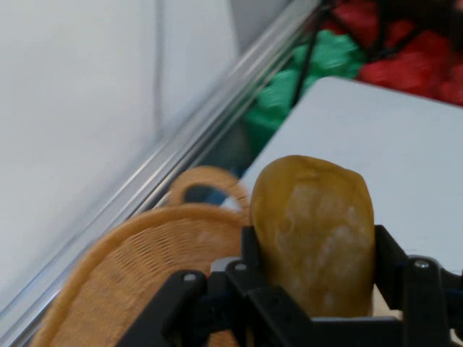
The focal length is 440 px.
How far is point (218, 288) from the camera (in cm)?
13.7
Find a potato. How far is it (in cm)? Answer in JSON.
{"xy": [313, 228], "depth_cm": 15.5}
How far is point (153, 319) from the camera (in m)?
0.112
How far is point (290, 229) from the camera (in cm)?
15.5
